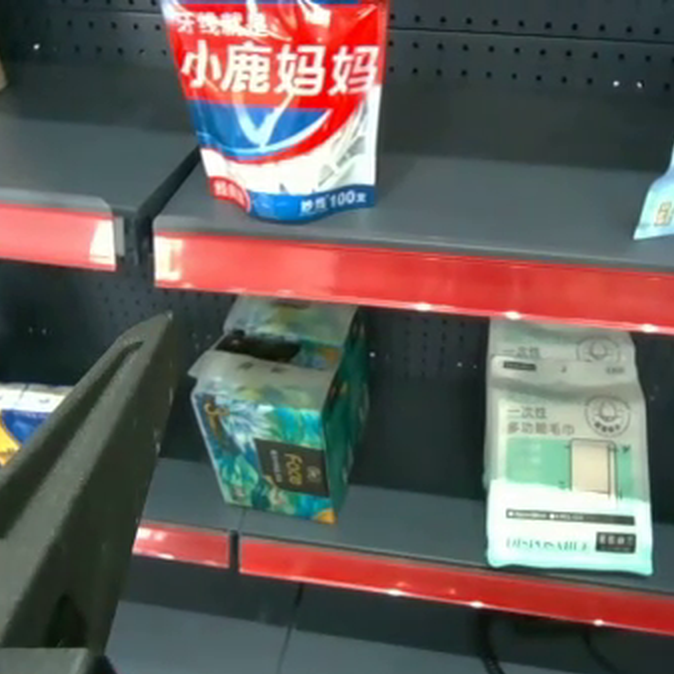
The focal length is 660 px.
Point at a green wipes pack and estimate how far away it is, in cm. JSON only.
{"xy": [565, 453], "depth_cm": 69.2}
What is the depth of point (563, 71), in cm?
60.8
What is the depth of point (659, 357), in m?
0.816
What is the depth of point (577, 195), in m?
0.493
